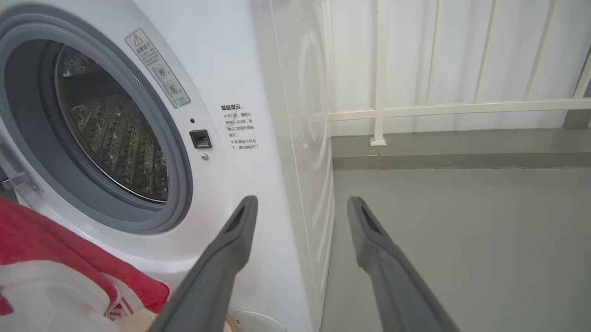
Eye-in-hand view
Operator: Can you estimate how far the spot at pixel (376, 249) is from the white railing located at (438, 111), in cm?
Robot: 118.5 cm
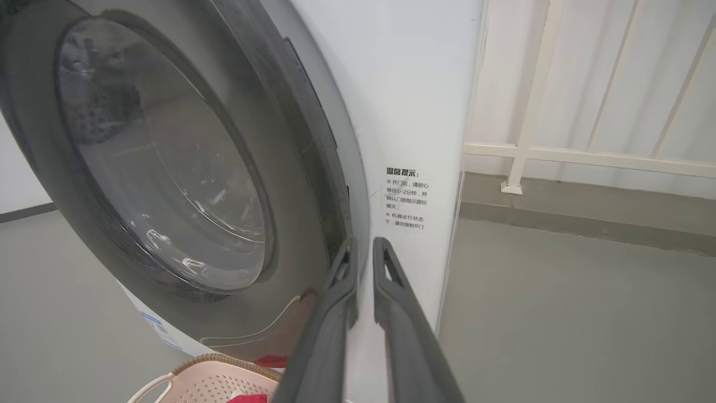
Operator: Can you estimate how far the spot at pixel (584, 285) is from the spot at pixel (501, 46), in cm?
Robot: 79.6 cm
